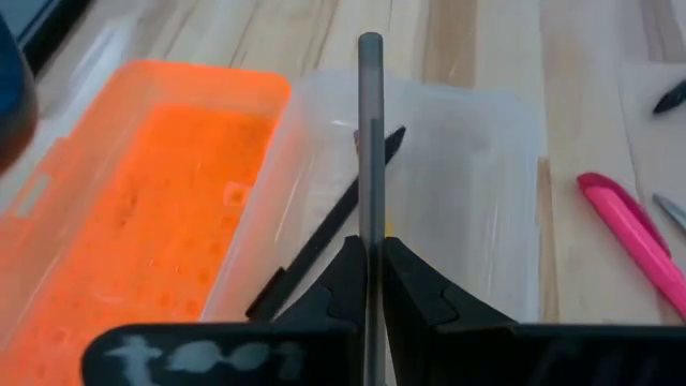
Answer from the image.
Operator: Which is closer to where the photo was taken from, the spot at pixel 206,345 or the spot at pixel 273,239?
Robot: the spot at pixel 206,345
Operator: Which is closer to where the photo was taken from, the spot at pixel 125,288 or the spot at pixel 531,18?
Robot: the spot at pixel 125,288
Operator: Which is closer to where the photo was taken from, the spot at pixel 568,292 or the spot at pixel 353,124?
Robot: the spot at pixel 568,292
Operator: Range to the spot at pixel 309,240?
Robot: 18.2 centimeters
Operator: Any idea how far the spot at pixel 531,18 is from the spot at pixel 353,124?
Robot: 16.0 centimeters
